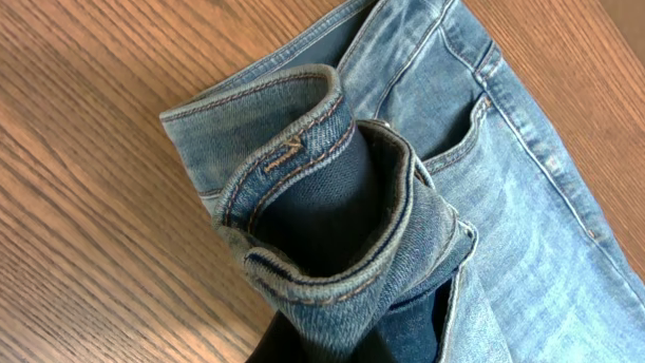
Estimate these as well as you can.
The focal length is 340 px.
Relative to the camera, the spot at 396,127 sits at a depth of 22 cm.
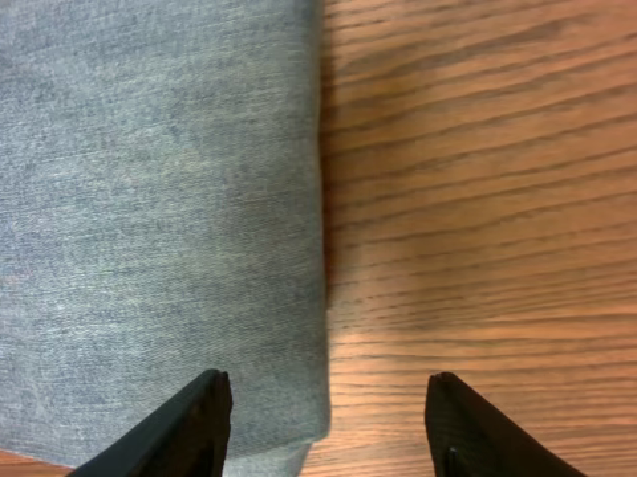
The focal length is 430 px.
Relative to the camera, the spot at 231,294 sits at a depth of 17 cm.
